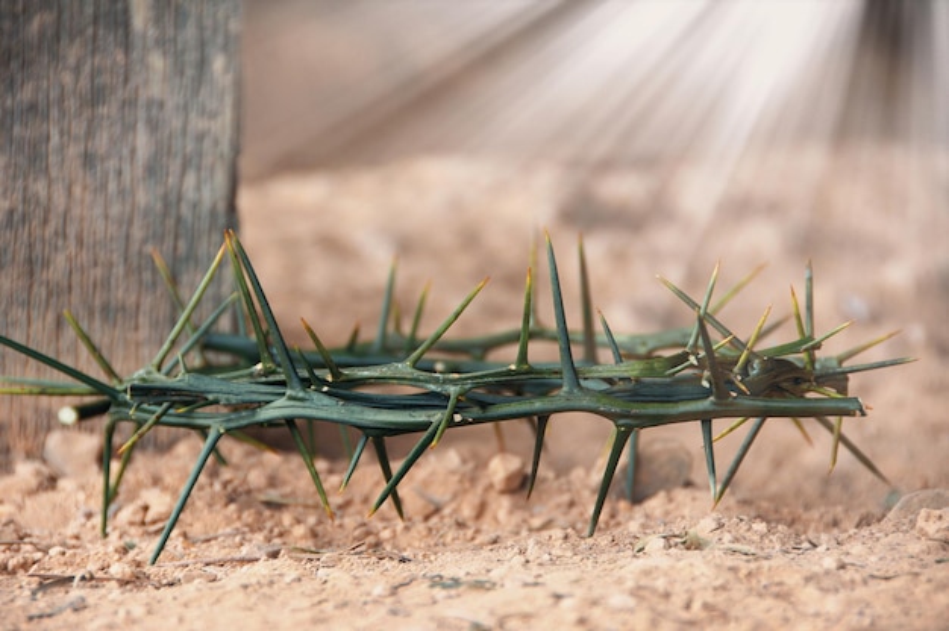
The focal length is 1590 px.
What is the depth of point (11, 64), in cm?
55.0
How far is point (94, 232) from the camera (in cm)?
56.3
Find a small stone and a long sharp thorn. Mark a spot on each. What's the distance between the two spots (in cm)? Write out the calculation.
Small stone: pixel (72, 452), depth ≈ 55.0 cm
Long sharp thorn: pixel (269, 319), depth ≈ 43.3 cm
Difference in the image plane ≈ 9.5 cm
Depth difference = 55.0 − 43.3 = 11.7 cm
Total distance = √(difference in the image plane² + depth difference²) = √(9.5² + 11.7²) = 15.1 cm
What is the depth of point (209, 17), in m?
0.576
